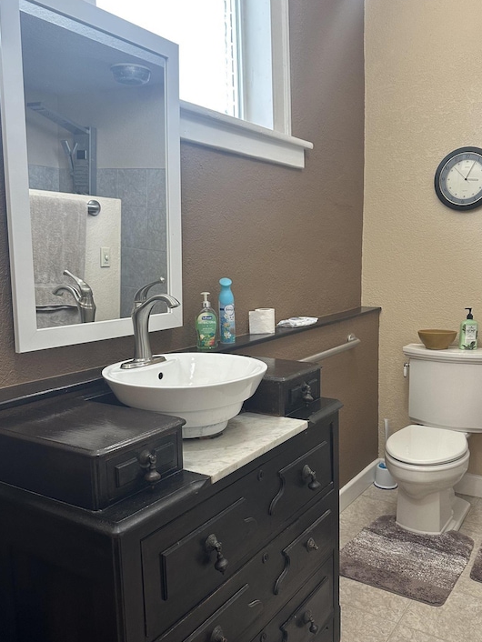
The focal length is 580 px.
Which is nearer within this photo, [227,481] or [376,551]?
[227,481]

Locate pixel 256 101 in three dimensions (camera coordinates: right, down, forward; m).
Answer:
(0.07, -0.90, 2.42)

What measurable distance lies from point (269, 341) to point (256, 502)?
88cm

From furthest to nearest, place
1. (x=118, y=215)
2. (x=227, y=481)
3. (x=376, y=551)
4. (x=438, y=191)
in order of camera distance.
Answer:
(x=438, y=191) → (x=376, y=551) → (x=118, y=215) → (x=227, y=481)

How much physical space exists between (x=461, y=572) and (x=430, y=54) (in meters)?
2.39

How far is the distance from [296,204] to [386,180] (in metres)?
0.77

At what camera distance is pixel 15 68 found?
1347 mm

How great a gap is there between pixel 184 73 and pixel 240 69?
40 centimetres

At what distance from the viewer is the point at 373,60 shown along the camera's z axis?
302 cm

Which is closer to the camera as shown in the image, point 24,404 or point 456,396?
point 24,404

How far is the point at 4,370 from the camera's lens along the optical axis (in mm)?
1380

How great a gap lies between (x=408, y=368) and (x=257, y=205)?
4.23 ft

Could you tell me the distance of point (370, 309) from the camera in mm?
3066

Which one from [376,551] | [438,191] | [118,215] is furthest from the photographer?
[438,191]

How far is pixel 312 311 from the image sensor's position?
8.77 feet

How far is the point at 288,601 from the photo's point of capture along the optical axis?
156 centimetres

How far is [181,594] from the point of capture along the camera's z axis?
116cm

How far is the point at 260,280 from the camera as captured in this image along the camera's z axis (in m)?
2.32

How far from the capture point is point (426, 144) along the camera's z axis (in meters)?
2.92

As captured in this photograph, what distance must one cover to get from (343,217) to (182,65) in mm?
1179

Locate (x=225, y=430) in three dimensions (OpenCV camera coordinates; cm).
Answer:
(-4, 29, 149)

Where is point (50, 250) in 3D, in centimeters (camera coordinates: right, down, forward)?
(-47, -17, 146)

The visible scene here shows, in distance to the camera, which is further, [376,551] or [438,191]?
[438,191]
